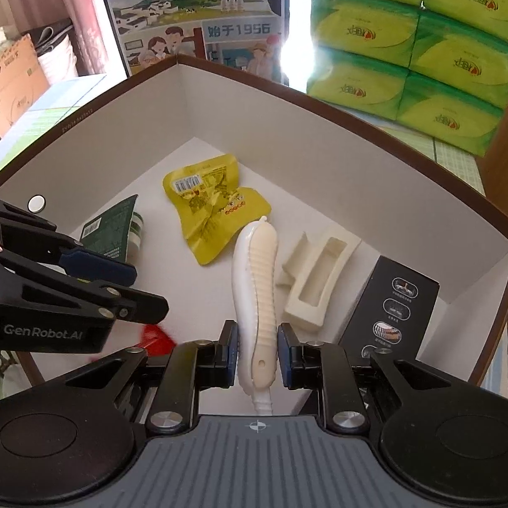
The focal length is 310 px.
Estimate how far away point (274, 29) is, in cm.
30.4
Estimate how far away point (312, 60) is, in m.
0.341
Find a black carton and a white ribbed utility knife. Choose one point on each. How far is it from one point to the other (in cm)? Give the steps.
Black carton: pixel (391, 304), depth ≈ 16.0 cm
White ribbed utility knife: pixel (257, 275), depth ≈ 13.0 cm
Offset across the image ≈ 7.7 cm
Depth offset = 16.0 - 13.0 = 3.0 cm
Distance = √(offset across the image² + depth offset²) = √(7.7² + 3.0²) = 8.3 cm
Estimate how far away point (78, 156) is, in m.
0.247
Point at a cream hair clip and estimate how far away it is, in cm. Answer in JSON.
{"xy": [318, 279], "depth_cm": 23.0}
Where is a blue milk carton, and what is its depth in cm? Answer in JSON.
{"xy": [196, 13], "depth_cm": 28.1}
